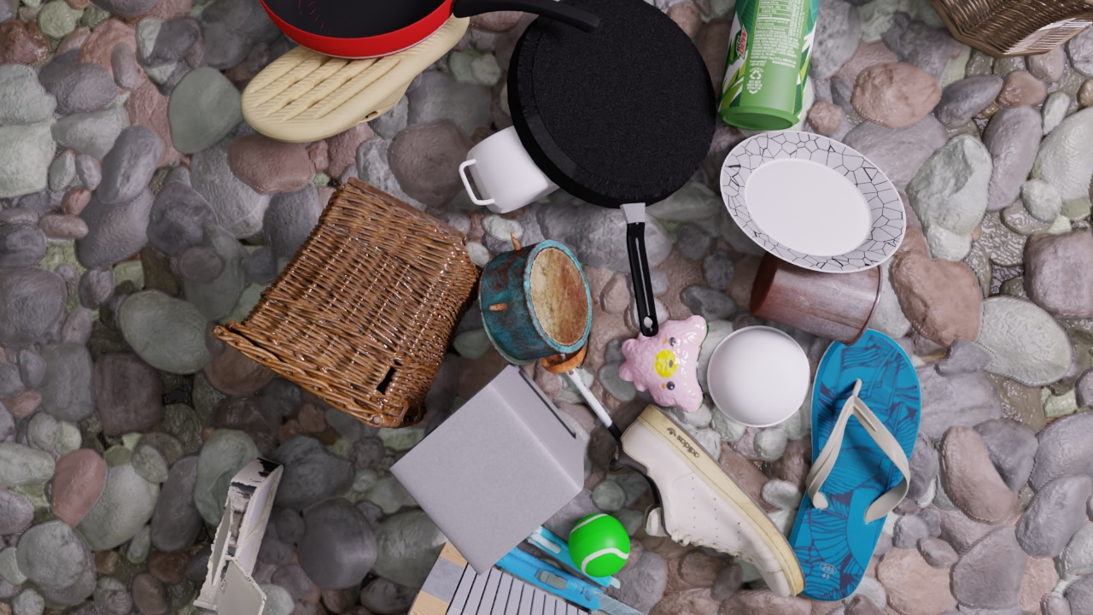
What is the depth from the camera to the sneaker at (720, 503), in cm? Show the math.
Edges: (632, 422), (795, 595)
Real span across the view ~ 24.6 cm
Span in the image = sqrt((795 - 632)**2 + (595 - 422)**2) = 238 px
Focal length ~ 780 px
Depth = focal length * real span / span in the image = 780 * 24.6 / 238 = 80.6 cm
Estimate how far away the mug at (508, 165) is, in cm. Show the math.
Edges: (469, 198), (533, 160)
Real span across the view ~ 7.6 cm
Span in the image = sqrt((533 - 469)**2 + (198 - 160)**2) = 74 px
Depth = focal length * real span / span in the image = 780 * 7.6 / 74 = 80.1 cm
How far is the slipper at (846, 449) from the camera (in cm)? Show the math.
Edges: (875, 331), (834, 601)
Real span across the view ~ 28.6 cm
Span in the image = sqrt((875 - 834)**2 + (601 - 331)**2) = 273 px
Depth = focal length * real span / span in the image = 780 * 28.6 / 273 = 81.7 cm
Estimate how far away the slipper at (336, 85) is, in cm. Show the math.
Edges: (245, 88), (451, 49)
Real span across the view ~ 22.0 cm
Span in the image = sqrt((451 - 245)**2 + (88 - 49)**2) = 210 px
Depth = focal length * real span / span in the image = 780 * 22.0 / 210 = 81.7 cm
